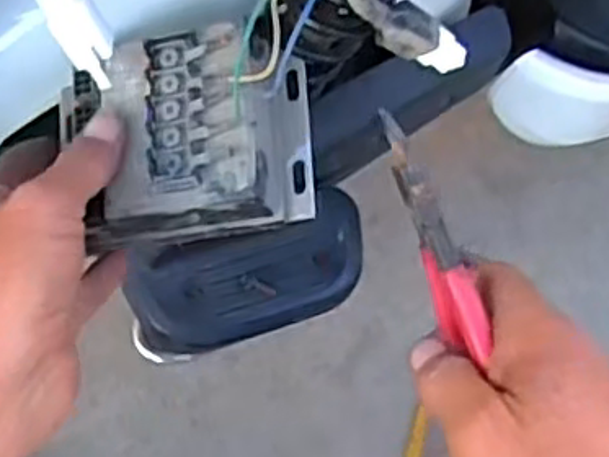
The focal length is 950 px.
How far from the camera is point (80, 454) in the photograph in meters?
0.801

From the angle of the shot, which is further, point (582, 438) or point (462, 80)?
point (462, 80)

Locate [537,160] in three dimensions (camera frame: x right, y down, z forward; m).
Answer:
(0.202, -0.058, 0.883)

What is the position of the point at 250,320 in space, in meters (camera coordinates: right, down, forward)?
(-0.033, 0.057, 0.589)

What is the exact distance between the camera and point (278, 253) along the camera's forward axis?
594mm

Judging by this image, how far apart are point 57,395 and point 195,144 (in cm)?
11.8

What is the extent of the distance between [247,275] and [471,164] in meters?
0.370

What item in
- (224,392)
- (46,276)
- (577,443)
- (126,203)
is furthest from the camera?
(224,392)

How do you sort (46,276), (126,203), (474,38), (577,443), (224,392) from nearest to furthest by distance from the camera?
1. (577,443)
2. (46,276)
3. (126,203)
4. (474,38)
5. (224,392)

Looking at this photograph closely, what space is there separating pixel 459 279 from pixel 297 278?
264 millimetres

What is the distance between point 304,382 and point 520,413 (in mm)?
531

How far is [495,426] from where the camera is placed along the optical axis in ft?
0.985

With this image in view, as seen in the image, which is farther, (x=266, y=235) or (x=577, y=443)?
(x=266, y=235)

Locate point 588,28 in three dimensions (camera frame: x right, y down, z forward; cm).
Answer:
(15.5, -10.9, 56.8)

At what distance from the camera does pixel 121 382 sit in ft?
2.756

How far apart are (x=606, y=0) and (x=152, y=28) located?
0.255 meters

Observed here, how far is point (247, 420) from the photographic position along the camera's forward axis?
0.805 m

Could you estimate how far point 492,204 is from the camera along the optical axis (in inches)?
34.45

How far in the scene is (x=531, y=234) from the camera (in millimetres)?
876

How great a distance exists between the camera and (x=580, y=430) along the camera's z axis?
293 mm

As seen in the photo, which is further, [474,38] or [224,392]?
[224,392]

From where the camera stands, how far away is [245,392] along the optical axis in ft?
2.664
